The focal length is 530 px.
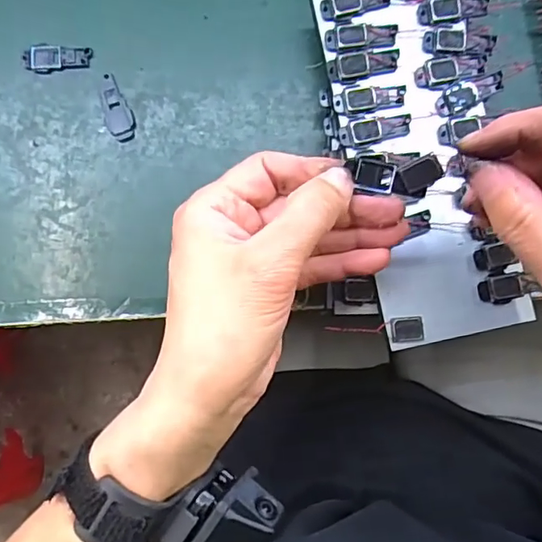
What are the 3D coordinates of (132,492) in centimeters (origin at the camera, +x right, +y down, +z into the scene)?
(-6.0, 9.6, 22.8)

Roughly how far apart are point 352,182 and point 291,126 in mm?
102

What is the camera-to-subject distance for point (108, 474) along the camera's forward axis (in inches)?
9.00

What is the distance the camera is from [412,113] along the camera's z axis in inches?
11.46

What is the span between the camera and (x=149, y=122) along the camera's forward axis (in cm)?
31.5

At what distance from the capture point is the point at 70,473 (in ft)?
0.764

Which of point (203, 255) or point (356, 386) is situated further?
point (356, 386)

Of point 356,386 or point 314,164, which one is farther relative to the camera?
point 356,386

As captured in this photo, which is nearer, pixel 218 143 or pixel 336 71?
pixel 336 71

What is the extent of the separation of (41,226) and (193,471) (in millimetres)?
169

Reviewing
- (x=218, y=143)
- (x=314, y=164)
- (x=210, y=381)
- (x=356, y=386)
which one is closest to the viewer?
(x=210, y=381)

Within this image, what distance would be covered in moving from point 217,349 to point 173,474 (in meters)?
0.070

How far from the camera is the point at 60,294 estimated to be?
0.307 metres

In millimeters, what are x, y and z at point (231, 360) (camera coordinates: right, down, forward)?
(-16, 36, 210)

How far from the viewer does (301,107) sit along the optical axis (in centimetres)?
31.9

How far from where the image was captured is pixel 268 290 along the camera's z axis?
20.7 cm

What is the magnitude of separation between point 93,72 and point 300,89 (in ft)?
0.408

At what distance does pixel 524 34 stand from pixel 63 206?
296mm

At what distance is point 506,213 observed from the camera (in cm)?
20.4

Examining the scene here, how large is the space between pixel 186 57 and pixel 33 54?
9.0 cm

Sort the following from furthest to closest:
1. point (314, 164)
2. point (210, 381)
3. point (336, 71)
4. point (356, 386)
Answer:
point (356, 386) → point (336, 71) → point (314, 164) → point (210, 381)

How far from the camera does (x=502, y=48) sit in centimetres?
29.6

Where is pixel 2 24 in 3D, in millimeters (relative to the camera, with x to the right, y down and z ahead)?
(-161, -147, 315)
